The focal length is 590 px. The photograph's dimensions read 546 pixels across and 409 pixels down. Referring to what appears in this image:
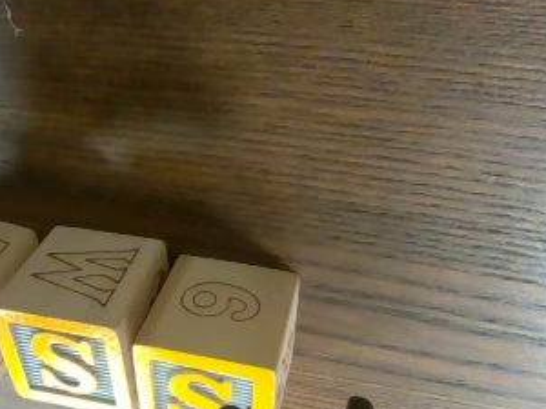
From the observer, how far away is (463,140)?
11.4 centimetres

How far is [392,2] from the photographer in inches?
4.06

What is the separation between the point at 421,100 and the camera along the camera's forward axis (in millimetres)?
112

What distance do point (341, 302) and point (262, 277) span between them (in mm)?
21

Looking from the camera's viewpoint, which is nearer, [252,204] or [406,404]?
[252,204]

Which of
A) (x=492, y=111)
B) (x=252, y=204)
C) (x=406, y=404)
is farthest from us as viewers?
(x=406, y=404)

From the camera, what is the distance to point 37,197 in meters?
0.143

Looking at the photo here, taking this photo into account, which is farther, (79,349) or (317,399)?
(317,399)

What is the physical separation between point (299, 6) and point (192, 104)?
30mm

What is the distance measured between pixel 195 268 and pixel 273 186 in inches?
1.10

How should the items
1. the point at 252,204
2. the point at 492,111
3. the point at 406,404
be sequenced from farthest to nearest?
the point at 406,404 → the point at 252,204 → the point at 492,111

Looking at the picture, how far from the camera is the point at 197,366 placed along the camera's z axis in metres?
0.119

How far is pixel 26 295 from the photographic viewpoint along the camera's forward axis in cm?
12.4

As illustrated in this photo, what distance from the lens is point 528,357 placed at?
0.141 meters

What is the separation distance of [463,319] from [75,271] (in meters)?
0.090

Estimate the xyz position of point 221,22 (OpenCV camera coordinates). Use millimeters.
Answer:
(-10, -34, 111)

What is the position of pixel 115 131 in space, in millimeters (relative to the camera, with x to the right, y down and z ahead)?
(-34, -16, 128)

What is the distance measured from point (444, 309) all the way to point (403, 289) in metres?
0.011

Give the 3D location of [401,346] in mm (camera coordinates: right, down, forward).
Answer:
(32, 35, 147)

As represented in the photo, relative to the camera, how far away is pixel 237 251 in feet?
0.460

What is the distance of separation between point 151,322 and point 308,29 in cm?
6.7

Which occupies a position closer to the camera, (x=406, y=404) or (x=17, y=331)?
(x=17, y=331)

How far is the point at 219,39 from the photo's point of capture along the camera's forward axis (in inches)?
4.42
